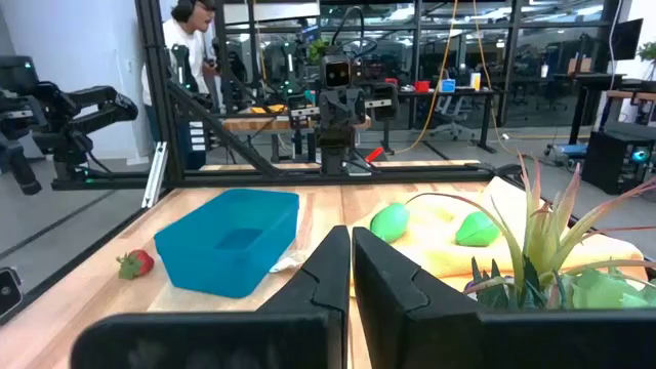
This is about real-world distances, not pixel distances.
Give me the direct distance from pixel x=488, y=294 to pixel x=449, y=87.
Approx. 428.2 centimetres.
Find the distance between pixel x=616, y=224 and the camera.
Approx. 234.3 centimetres.
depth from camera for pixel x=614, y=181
Approx. 284.6 centimetres.
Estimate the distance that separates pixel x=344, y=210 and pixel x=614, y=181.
Approx. 330.6 centimetres.
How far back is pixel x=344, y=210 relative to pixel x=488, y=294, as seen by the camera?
Approx. 46.5 centimetres.
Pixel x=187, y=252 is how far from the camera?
Approx. 37.6 centimetres.
